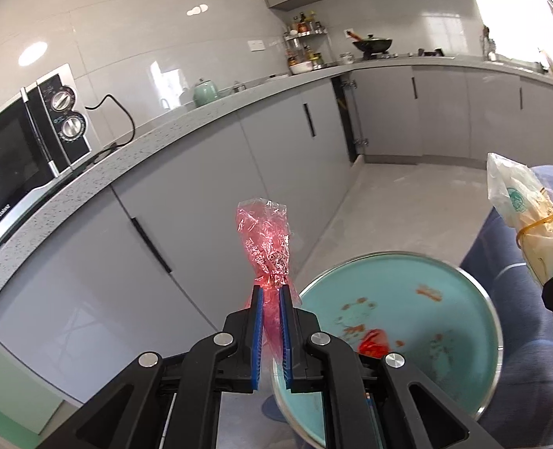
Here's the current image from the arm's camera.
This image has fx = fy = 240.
Estimate how far from the lens the grey cabinets at <199, 195> is. Reply in plain English. Roughly 538 mm.
Depth to the red wrapper at <265, 246>, please. Reply in plain English. Somewhere near 159 mm.
Is the teal basin at <439, 348> more remote from the camera than the spot at <132, 259>? (Y/N) N
